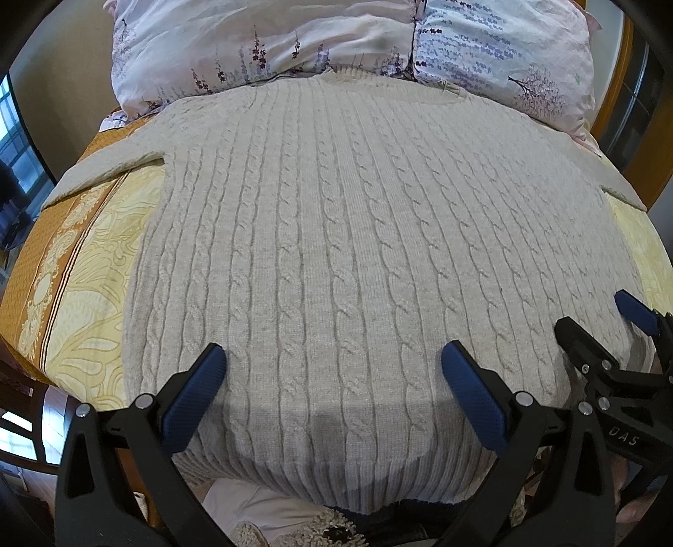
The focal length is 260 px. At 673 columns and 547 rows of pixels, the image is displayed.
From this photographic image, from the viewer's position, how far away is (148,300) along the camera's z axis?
114 mm

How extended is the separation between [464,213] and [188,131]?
0.28m

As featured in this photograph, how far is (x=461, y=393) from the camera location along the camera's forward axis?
8.4 centimetres

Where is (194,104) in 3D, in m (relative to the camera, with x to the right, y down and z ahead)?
(-0.182, -0.220, 0.243)

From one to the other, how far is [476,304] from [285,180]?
0.14 metres

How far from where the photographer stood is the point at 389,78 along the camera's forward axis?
0.30 m

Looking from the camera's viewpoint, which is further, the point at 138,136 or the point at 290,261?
the point at 138,136

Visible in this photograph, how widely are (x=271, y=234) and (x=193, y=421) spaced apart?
0.333 ft

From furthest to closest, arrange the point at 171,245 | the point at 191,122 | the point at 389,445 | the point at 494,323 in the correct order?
the point at 191,122, the point at 171,245, the point at 494,323, the point at 389,445

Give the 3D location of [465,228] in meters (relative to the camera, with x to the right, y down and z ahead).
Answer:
(0.080, -0.029, 0.143)

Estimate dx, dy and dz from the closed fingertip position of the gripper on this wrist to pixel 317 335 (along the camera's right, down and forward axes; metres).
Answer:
(-0.007, -0.008, -0.020)

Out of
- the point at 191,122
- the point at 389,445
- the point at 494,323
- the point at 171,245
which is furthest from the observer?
the point at 191,122

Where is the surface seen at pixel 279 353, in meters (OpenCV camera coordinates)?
(-0.024, 0.034, 0.107)

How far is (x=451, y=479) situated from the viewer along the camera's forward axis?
0.258 feet

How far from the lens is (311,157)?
179 mm

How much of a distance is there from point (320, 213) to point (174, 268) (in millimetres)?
90

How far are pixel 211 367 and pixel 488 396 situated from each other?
10.2 centimetres

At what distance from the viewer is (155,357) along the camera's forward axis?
0.326 ft

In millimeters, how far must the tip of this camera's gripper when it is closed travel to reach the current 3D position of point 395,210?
84

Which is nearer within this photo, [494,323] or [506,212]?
[494,323]

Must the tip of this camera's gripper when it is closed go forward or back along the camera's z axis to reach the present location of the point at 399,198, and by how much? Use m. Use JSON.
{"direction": "forward", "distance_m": 0.025}

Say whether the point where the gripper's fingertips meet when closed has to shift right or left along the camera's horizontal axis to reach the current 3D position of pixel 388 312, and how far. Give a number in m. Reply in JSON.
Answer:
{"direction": "right", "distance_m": 0.024}

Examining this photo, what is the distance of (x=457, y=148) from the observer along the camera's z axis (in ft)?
0.64

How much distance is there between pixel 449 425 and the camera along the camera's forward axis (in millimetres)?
88

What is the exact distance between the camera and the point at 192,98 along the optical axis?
0.808 ft

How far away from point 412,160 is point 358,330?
140 mm
